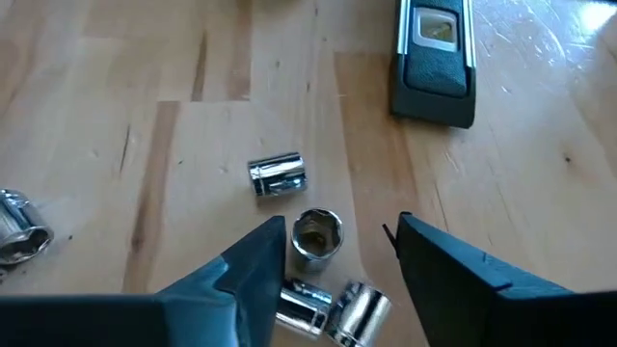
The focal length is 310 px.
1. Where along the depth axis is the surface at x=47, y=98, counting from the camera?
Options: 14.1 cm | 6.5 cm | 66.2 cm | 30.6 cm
14.1 cm
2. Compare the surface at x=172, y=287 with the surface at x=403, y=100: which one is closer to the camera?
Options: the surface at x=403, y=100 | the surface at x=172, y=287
the surface at x=172, y=287
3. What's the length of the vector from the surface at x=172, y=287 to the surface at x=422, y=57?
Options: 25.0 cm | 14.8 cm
14.8 cm
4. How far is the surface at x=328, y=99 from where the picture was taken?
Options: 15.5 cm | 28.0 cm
15.5 cm
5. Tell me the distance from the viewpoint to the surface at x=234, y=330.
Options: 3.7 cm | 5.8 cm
5.8 cm
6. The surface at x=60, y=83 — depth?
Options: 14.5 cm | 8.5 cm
14.5 cm
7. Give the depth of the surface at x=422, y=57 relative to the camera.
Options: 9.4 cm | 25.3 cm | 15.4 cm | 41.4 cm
15.4 cm
